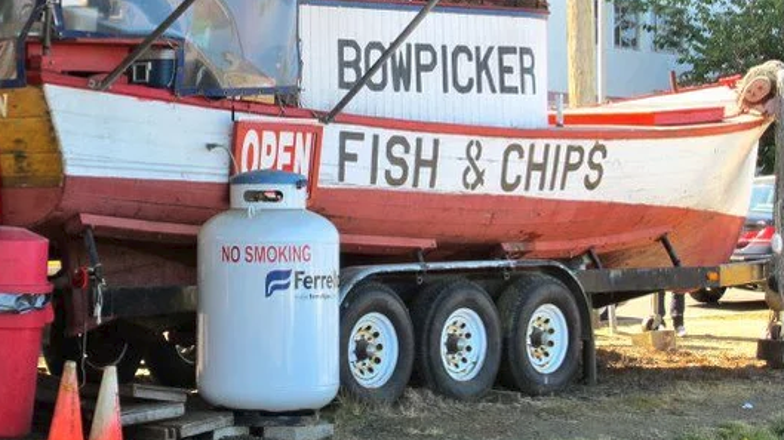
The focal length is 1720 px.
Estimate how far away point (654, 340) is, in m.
15.250
